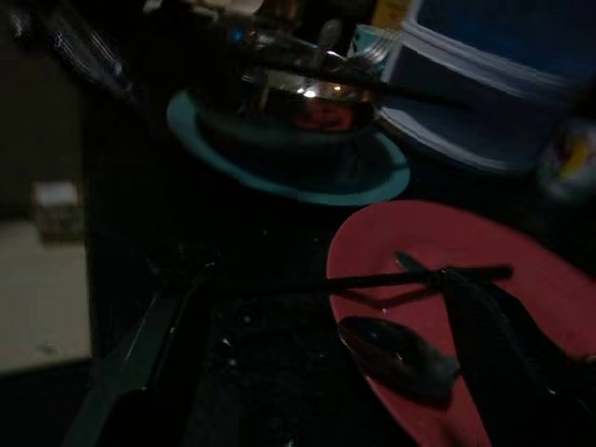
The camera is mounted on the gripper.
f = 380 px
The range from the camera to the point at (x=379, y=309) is 8 in.
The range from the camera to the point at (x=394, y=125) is 19 in.
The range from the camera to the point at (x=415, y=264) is 9 in.
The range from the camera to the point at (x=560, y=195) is 17 in.
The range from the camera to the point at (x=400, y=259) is 9 in.
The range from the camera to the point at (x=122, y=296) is 7 in.
